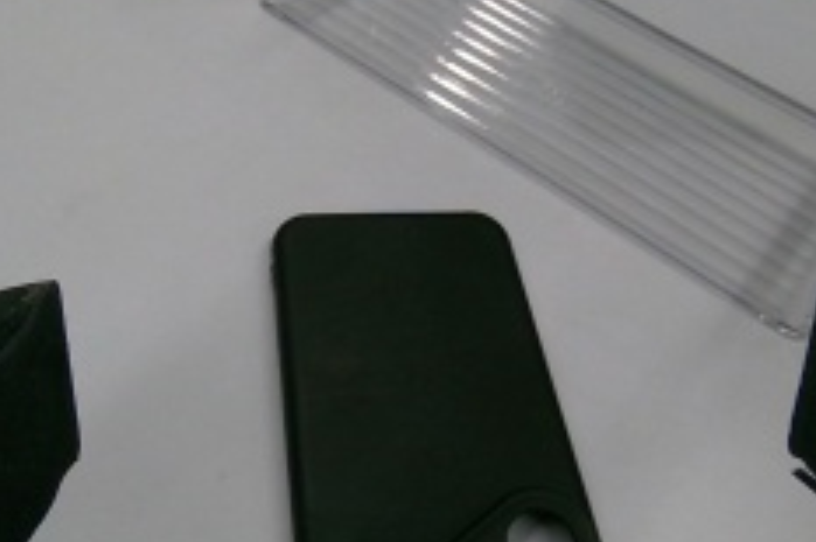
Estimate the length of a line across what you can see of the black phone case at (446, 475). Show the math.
Real size ≈ 7.6 cm
Opposite edges: (293, 488), (576, 465)
Apparent size = sqrt((576 - 293)^2 + (488 - 465)^2) = 284 px
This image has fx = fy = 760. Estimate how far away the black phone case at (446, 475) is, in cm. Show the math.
Depth = focal length * real size / apparent size = 760 * 7.6 / 284 = 20.3 cm
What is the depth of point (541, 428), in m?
0.21
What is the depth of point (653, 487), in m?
0.22
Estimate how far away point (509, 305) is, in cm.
23.4
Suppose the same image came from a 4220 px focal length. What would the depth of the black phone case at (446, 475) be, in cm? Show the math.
Depth = focal length * real size / apparent size = 4220 * 7.6 / 284 = 112.9 cm
